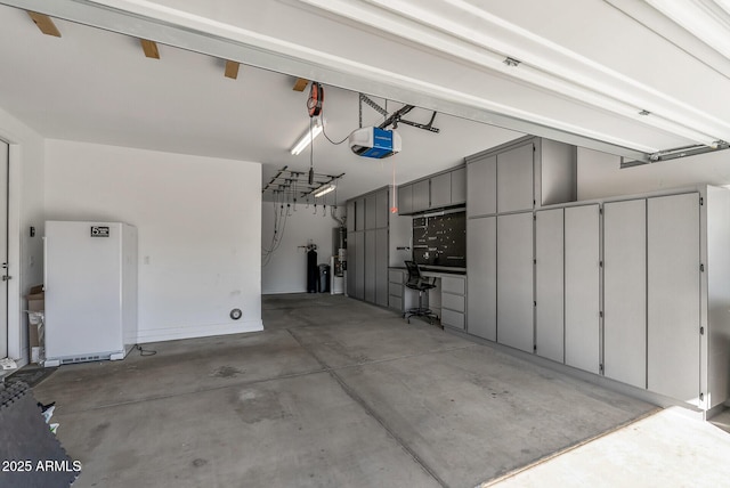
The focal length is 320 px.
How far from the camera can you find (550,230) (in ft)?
12.2

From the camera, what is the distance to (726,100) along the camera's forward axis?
202 centimetres

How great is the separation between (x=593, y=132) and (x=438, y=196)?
3367mm

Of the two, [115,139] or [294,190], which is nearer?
[115,139]

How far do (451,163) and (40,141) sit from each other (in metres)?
5.76

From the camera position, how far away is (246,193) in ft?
17.6

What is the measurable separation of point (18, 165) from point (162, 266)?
1.94 m

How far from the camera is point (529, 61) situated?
5.33ft

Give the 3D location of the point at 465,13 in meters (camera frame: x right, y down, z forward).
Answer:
(0.42, -0.96, 1.32)

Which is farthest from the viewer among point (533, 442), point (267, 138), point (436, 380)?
point (267, 138)

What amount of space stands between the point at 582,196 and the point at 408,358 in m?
2.91

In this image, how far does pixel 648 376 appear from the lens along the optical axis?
289 cm

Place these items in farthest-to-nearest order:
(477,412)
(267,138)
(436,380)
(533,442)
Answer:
(267,138)
(436,380)
(477,412)
(533,442)

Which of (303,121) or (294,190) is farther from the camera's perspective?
(294,190)

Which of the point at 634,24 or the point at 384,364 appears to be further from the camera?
the point at 384,364

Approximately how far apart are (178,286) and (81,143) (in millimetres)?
2369

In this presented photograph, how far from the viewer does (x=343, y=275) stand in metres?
9.83

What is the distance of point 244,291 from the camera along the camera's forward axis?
5.38m

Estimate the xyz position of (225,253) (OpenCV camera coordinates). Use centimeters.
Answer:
(-232, 16, 525)

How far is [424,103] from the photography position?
204 centimetres

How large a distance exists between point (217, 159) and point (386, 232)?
376 centimetres

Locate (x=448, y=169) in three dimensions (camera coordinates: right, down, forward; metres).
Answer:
(1.49, -1.32, 5.61)

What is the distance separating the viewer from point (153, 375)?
3.42 metres
